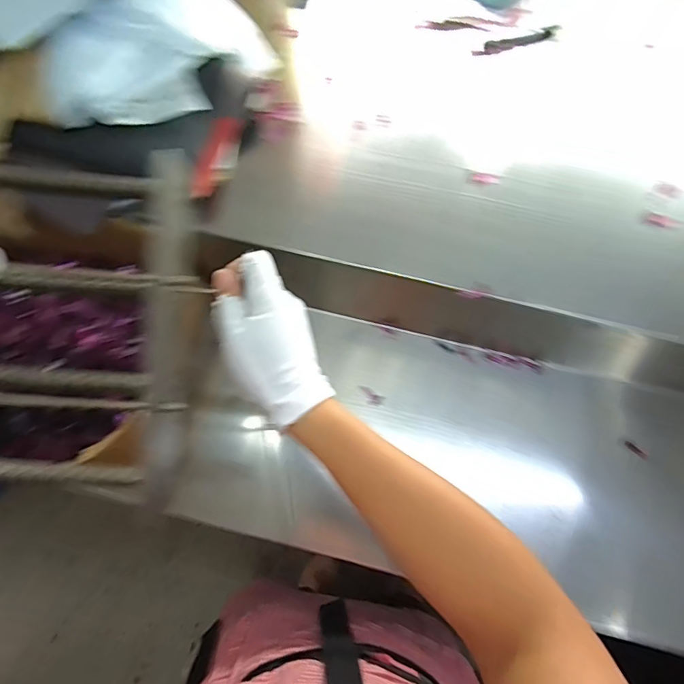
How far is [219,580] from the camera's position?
1.157 metres

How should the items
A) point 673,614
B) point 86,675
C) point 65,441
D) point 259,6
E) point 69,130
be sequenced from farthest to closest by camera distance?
point 86,675 > point 673,614 > point 259,6 > point 65,441 > point 69,130

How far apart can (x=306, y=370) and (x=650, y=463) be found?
3.986 ft

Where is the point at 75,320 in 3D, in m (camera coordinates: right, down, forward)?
(-0.320, -0.026, 0.525)

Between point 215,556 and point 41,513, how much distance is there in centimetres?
48.0

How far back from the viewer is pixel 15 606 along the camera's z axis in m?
1.149

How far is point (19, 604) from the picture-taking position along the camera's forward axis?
1150 millimetres

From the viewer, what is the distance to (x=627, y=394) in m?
1.257

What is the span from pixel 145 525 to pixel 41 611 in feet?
1.108

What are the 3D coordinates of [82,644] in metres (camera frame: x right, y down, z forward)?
(-0.667, 0.778, 1.122)

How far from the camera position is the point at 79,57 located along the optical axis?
0.427m

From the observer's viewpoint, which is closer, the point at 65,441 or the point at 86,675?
the point at 65,441

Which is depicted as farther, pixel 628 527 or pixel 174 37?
pixel 628 527

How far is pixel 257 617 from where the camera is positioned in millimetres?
532

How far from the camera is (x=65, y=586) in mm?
1161

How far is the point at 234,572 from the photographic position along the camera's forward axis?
1163 mm

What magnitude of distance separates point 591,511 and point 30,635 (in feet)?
5.187

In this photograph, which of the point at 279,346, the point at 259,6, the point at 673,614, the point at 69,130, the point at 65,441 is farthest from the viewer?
the point at 673,614

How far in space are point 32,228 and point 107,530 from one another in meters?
0.961

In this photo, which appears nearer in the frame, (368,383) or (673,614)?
(368,383)

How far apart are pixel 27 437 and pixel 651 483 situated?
52.83 inches

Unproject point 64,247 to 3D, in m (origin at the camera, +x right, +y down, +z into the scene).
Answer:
(-0.352, -0.120, 0.554)

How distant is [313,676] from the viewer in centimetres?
38.9
